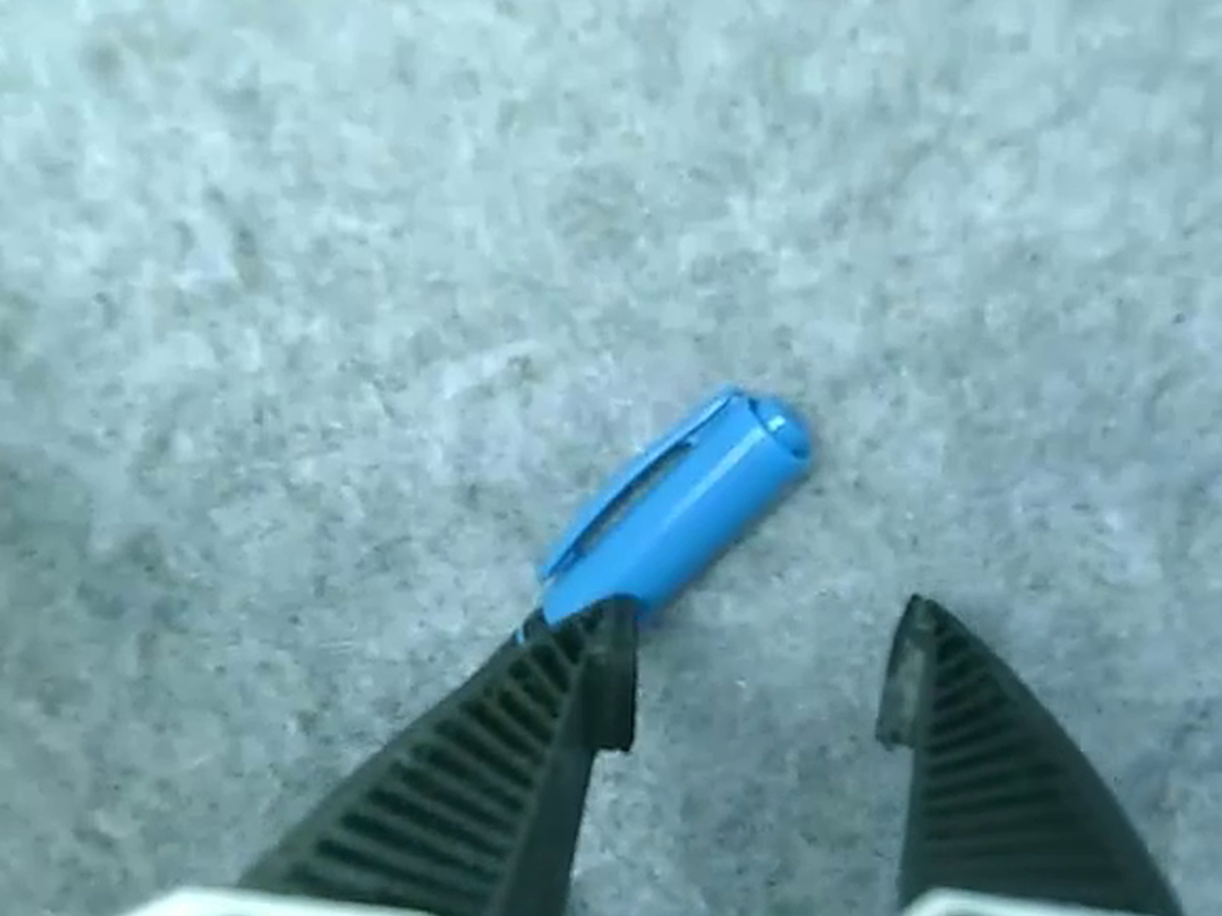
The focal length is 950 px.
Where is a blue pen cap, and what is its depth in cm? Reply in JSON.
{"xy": [676, 507], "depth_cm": 11.5}
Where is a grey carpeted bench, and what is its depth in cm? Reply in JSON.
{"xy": [317, 195], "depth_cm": 11.3}
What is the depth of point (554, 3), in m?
0.104
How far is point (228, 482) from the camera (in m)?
0.128
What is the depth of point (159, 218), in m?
0.115
